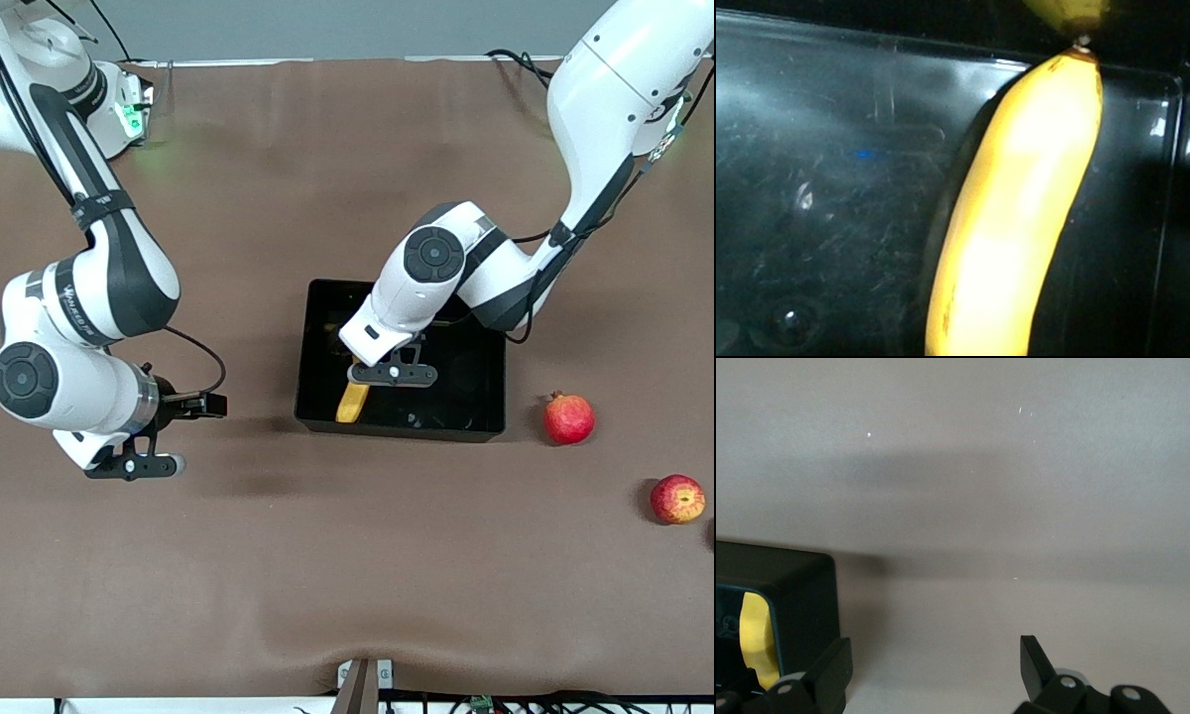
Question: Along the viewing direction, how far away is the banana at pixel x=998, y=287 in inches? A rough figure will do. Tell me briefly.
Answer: 6 in, roughly.

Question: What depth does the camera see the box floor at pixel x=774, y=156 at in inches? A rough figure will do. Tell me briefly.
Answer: That's 7 in.

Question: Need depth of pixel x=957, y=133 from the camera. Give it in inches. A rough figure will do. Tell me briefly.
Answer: It's about 8 in away.

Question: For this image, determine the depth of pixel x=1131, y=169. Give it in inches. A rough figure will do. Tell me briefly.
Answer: Approximately 8 in.

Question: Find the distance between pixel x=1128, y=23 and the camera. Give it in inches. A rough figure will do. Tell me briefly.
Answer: Estimated at 6 in.

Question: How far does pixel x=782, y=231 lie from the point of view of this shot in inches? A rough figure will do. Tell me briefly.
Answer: Roughly 7 in.

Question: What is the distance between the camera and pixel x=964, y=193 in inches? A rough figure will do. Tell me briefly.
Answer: Around 7 in.

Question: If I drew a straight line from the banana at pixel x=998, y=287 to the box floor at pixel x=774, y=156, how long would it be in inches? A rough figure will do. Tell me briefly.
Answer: I'd say 4 in.

